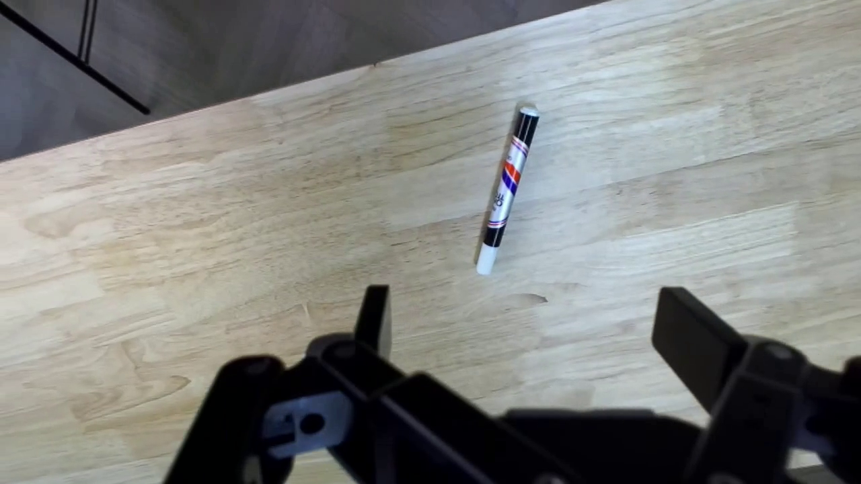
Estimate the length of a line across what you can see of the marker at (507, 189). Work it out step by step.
Actual span ≈ 14.7 cm
Edges: (483, 274), (531, 107)
Span in pixels = sqrt((531 - 483)^2 + (274 - 107)^2) = 174 px
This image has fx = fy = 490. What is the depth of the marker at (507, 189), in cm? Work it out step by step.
Distance = focal length * actual span / span in pixels = 490 * 14.7 / 174 = 41.4 cm
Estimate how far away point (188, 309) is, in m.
0.474
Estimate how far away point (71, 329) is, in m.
0.485
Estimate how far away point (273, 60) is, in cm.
103.5
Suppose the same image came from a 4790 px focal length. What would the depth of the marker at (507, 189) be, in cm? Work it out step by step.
Distance = focal length * actual span / span in pixels = 4790 * 14.7 / 174 = 404.7 cm
